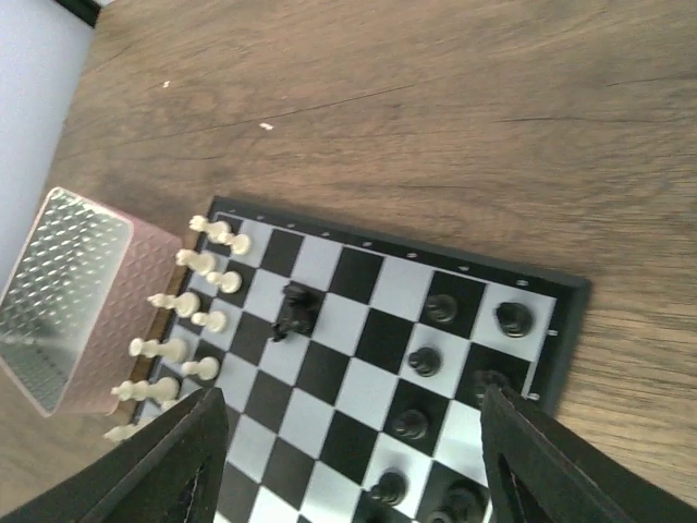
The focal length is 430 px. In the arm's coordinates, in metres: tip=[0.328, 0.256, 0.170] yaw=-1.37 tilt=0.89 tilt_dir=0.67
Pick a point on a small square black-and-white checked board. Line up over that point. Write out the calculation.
Small square black-and-white checked board: pixel (313, 400)
Spot straight below the gripper: (498, 411)
Offset right in the picture ≈ -0.106 m
Offset up in the picture ≈ 0.005 m
Picture right, in the arm's axes = (cos(yaw), sin(yaw)) = (cos(-1.37), sin(-1.37)) = (0.199, -0.980)
Picture up, in the arm's axes = (-sin(yaw), cos(yaw)) = (0.980, 0.199)
Move = offset right × picture right + offset up × picture up = -0.106 × (0.199, -0.980) + 0.005 × (0.980, 0.199) = (-0.016, 0.105) m
Goal = tip + move = (0.328, 0.256) + (-0.016, 0.105) = (0.312, 0.361) m
Distance to move = √((-0.016)² + 0.105²) = 0.106 m
Lined up already (within 0.02 m)? 0.106 ≥ 0.02, so no
